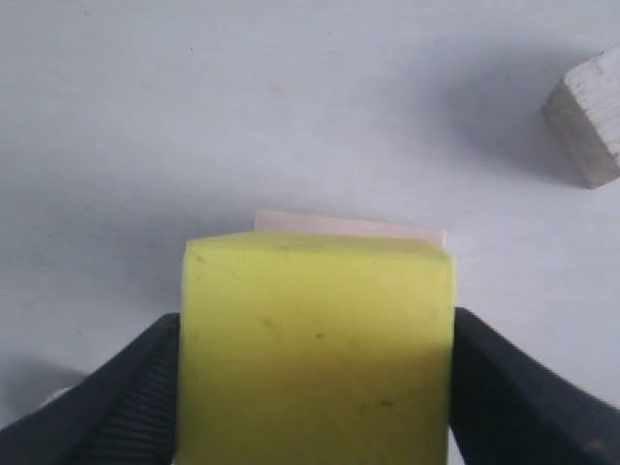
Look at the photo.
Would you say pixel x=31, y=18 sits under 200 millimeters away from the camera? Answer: No.
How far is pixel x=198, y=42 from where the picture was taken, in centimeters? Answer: Its depth is about 31.7 centimeters.
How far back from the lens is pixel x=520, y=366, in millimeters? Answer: Roughly 83 millimeters.
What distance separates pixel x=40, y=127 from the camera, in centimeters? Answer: The camera is 35.1 centimeters from pixel x=40, y=127.
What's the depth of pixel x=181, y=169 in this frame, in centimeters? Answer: 31.5 centimeters from the camera.
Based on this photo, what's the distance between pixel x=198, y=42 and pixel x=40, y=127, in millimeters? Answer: Around 137 millimeters.
